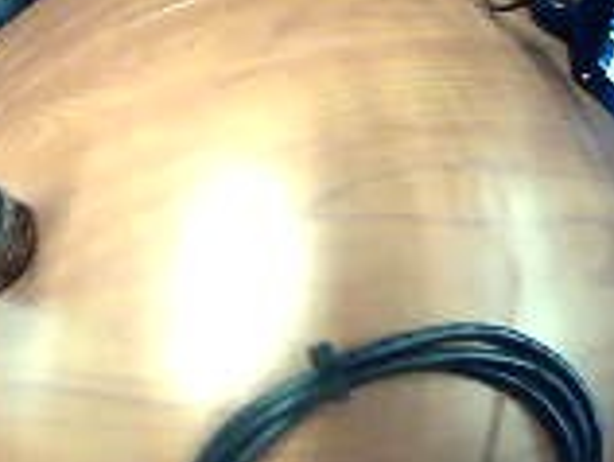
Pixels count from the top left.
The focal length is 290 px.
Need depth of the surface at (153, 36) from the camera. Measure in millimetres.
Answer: 184 mm
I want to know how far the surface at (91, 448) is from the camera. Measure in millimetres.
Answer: 77 mm
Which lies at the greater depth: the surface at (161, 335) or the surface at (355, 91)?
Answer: the surface at (355, 91)
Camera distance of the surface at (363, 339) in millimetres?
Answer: 95 mm
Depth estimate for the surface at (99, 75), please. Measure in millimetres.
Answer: 175 mm
